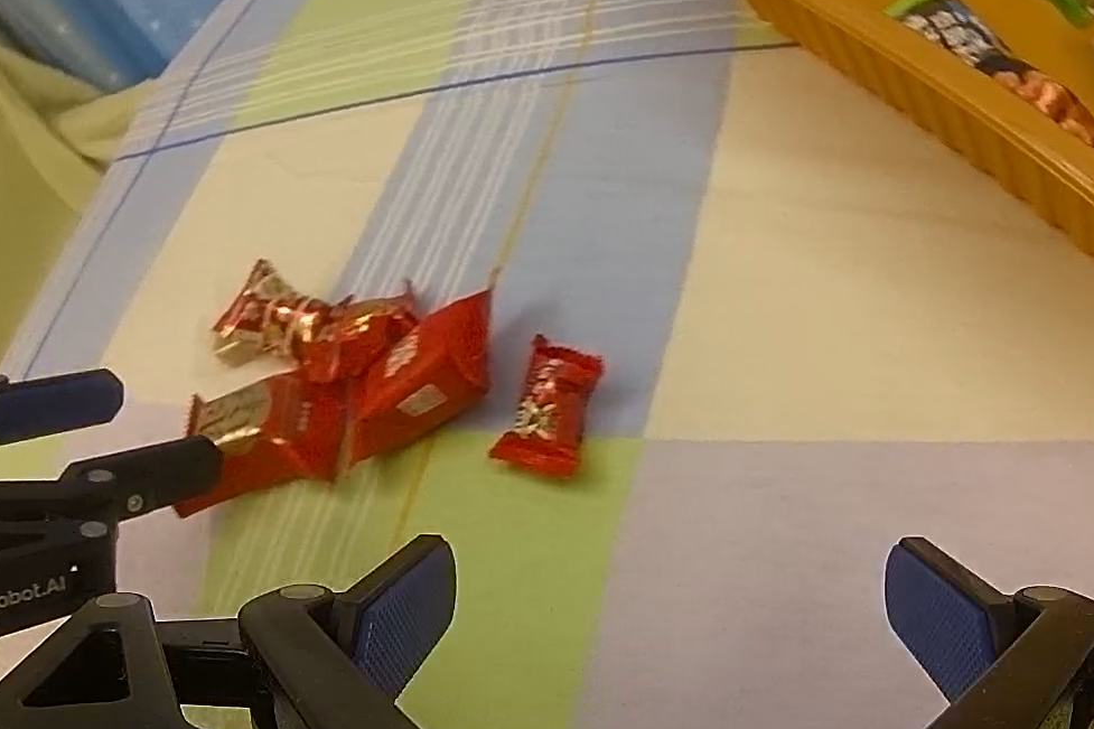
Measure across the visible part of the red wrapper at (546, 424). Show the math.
Real size ~ 3.7 cm
Edge pixels: (529, 469), (575, 350)
Size in the image = sqrt((575 - 529)**2 + (469 - 350)**2) = 128 px
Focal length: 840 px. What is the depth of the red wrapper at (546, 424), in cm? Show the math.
Depth = focal length * real size / size in the image = 840 * 3.7 / 128 = 24.3 cm
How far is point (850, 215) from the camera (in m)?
0.26
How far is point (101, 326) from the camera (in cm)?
36.2
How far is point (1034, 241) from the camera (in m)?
0.24
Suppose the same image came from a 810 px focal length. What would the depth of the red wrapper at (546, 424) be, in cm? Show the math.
Depth = focal length * real size / size in the image = 810 * 3.7 / 128 = 23.4 cm
